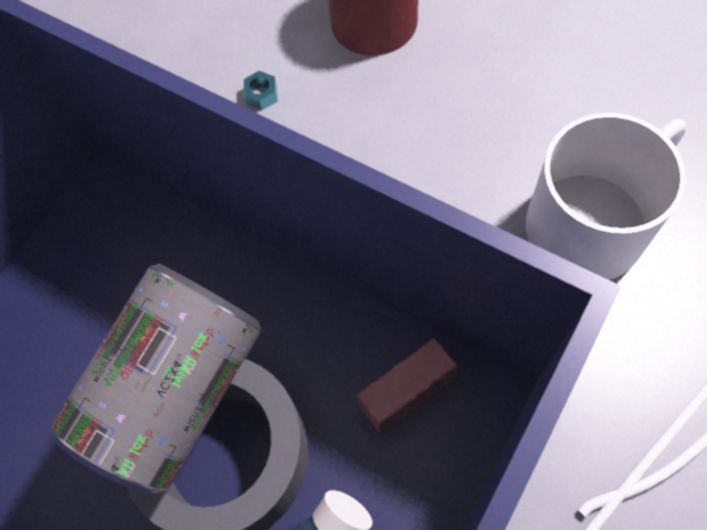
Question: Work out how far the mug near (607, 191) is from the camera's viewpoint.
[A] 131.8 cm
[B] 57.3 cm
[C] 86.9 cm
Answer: [B]

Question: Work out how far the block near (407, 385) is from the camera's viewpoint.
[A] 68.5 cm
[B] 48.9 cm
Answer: [B]

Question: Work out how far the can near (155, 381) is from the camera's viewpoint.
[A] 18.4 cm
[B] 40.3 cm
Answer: [B]

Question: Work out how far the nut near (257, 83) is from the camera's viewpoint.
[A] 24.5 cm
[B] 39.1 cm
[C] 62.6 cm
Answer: [C]

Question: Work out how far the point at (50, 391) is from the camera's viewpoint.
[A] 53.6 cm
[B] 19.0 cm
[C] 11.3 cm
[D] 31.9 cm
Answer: [A]

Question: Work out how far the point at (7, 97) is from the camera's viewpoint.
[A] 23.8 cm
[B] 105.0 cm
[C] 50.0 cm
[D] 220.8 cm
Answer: [C]

